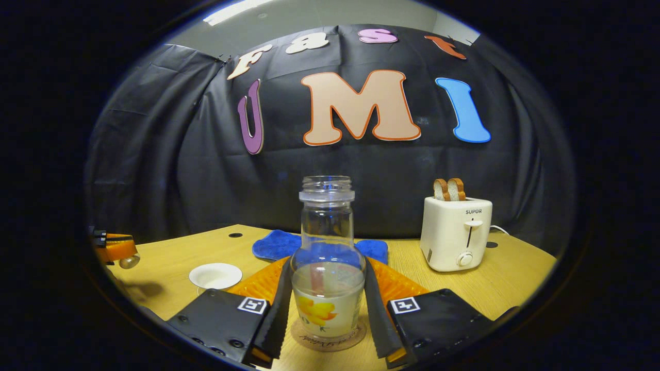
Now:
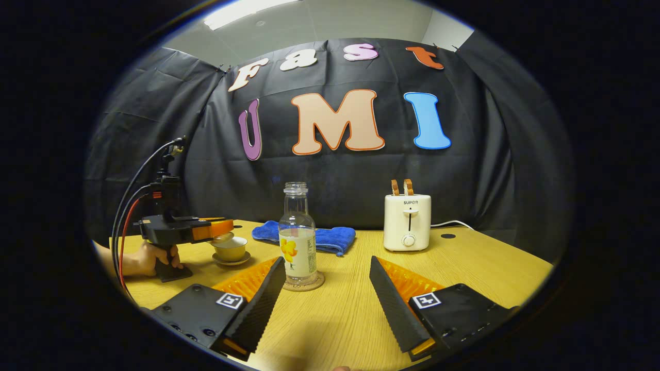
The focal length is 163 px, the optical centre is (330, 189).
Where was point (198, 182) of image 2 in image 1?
[193, 181]
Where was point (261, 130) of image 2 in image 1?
[263, 116]
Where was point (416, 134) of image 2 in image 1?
[455, 124]
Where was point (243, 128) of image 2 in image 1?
[243, 116]
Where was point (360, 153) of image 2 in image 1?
[391, 144]
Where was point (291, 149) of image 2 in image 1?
[302, 139]
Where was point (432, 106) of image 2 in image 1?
[467, 94]
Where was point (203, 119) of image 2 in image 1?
[198, 111]
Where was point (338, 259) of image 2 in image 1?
hidden
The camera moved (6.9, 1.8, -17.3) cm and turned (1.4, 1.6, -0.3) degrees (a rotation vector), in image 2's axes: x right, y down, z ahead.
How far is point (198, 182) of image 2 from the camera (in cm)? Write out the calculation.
In image 1: (193, 181)
Lens distortion: too large to triangulate
Depth ≈ 101.2 cm
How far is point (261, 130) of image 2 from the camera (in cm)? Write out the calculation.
In image 1: (263, 116)
Lens distortion: too large to triangulate
Depth ≈ 81.8 cm
